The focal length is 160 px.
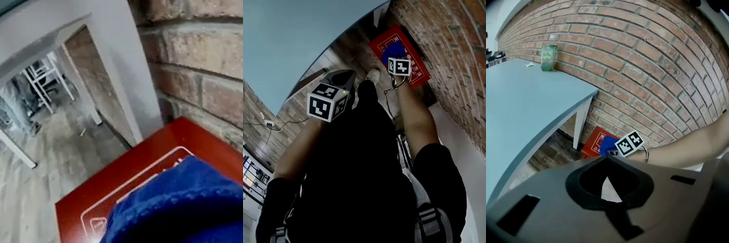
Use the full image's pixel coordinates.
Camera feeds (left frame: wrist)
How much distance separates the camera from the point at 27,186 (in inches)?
48.63

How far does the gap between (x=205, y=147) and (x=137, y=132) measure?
18.7 cm

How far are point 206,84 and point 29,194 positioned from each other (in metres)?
1.392

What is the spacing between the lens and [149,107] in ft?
0.974

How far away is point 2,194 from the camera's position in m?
1.340

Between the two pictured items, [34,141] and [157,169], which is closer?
[157,169]

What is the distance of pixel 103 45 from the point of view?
0.785ft

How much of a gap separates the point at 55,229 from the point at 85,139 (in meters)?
0.788

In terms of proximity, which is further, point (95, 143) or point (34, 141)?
point (34, 141)

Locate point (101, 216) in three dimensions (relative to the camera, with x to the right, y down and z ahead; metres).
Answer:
(-0.020, 0.085, 0.133)

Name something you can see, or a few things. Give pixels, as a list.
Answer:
- bunched blue cloth (190, 224)

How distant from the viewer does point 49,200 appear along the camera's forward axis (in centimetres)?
97.9

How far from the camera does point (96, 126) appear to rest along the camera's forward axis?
1.517 meters

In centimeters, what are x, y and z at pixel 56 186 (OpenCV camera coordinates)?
(-47.5, 43.7, 107.0)

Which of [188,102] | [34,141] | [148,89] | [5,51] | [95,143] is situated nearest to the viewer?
[5,51]

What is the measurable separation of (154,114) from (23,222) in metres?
1.185

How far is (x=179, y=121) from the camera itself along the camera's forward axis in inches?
7.46

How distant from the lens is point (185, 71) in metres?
0.230
